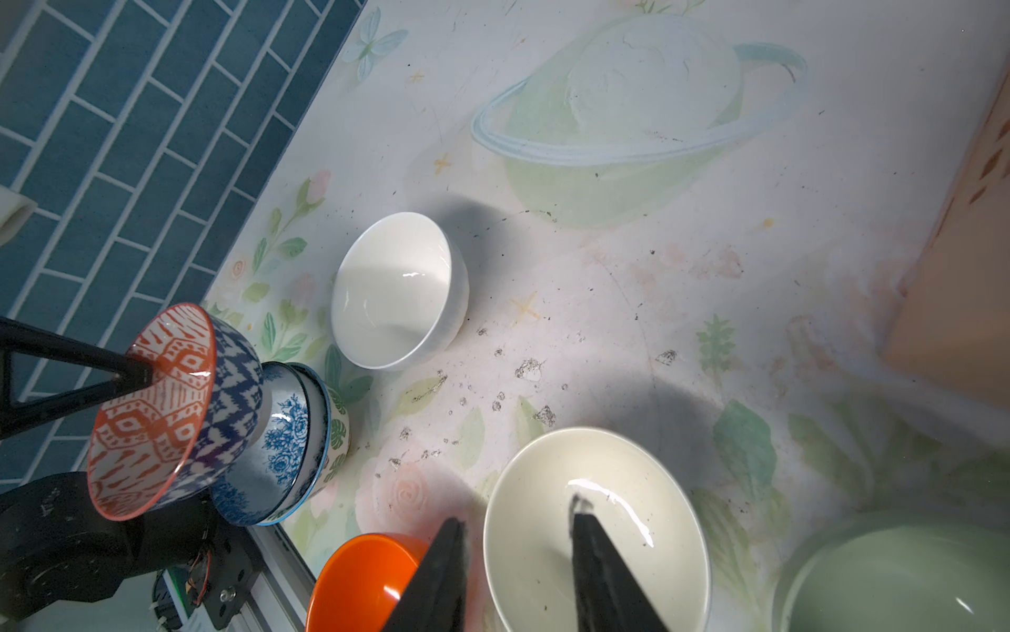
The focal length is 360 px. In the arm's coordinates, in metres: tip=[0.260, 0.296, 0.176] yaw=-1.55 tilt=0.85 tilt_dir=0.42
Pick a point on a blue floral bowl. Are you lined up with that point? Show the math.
Blue floral bowl: at (247, 503)
Going straight down, the gripper lands at: (606, 482)
Gap right in the picture ≈ -0.275 m
Gap up in the picture ≈ -0.023 m
Picture right, in the arm's axes = (cos(yaw), sin(yaw)) = (cos(-1.55), sin(-1.55)) = (0.021, -1.000)
Picture up, in the arm's axes = (-sin(yaw), cos(yaw)) = (1.000, 0.021)
Move = gap right × picture right + gap up × picture up = -0.275 × (0.021, -1.000) + (-0.023) × (1.000, 0.021) = (-0.029, 0.275) m
Goal = tip + move = (0.260, 0.296) + (-0.029, 0.275) = (0.231, 0.571) m
Distance to move = √((-0.029)² + 0.275²) = 0.277 m
Lined up (within 0.02 m)? 0.277 ≥ 0.02, so no
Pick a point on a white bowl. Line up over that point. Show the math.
White bowl: at (401, 290)
Going straight down, the gripper lands at: (606, 482)
Gap right in the picture ≈ -0.169 m
Gap up in the picture ≈ 0.145 m
Picture right, in the arm's axes = (cos(yaw), sin(yaw)) = (cos(-1.55), sin(-1.55)) = (0.021, -1.000)
Picture up, in the arm's axes = (-sin(yaw), cos(yaw)) = (1.000, 0.021)
Move = gap right × picture right + gap up × picture up = -0.169 × (0.021, -1.000) + 0.145 × (1.000, 0.021) = (0.141, 0.172) m
Goal = tip + move = (0.260, 0.296) + (0.141, 0.172) = (0.401, 0.468) m
Distance to move = √(0.141² + 0.172²) = 0.222 m
Lined up already (within 0.02 m)? 0.222 ≥ 0.02, so no
